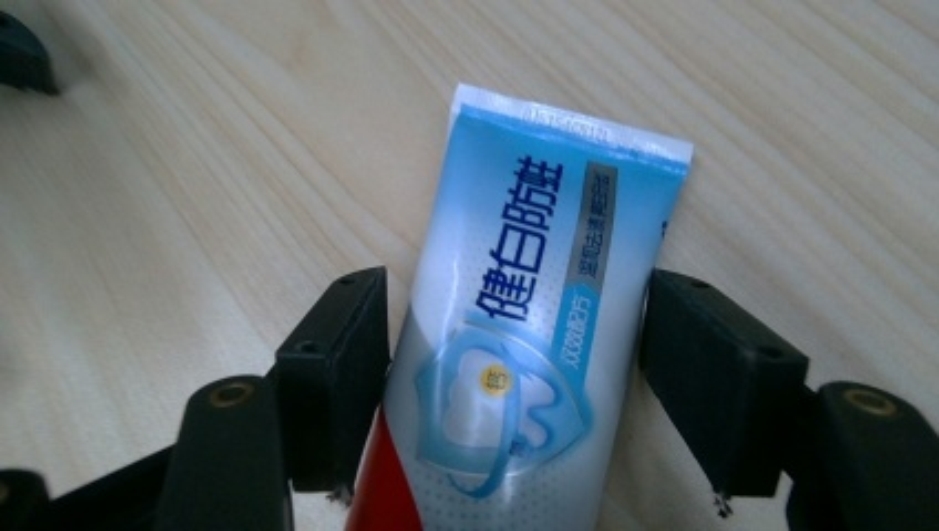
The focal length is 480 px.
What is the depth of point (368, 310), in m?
0.080
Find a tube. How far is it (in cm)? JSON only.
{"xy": [494, 432], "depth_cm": 8.2}
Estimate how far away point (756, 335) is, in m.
0.067
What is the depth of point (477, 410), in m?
0.084
